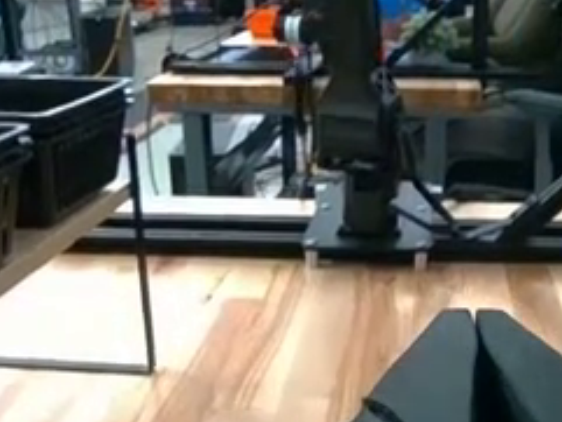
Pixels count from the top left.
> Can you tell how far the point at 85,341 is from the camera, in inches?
about 25.5 inches
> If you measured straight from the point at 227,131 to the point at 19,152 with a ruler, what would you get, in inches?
about 69.1 inches
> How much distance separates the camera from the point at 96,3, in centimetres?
about 460.2 centimetres
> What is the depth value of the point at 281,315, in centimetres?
about 66.6 centimetres
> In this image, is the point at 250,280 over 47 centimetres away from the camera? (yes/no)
yes
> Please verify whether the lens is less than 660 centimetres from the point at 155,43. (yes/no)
yes
